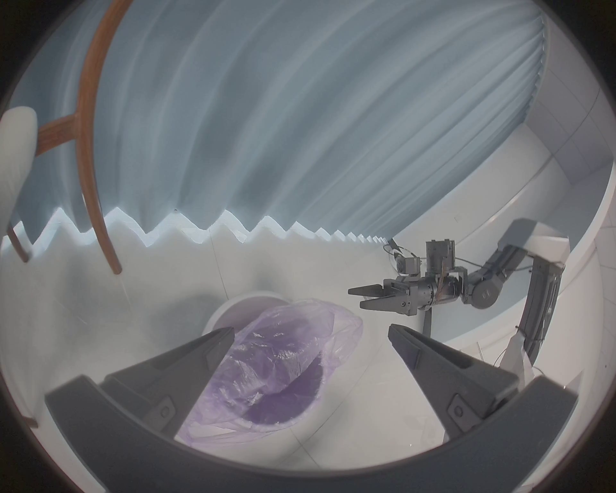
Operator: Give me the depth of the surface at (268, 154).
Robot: about 18.2 inches
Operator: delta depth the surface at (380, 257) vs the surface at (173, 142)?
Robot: about 53.7 inches
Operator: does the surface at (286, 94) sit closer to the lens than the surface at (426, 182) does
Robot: yes
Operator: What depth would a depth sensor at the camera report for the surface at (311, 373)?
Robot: about 10.4 inches
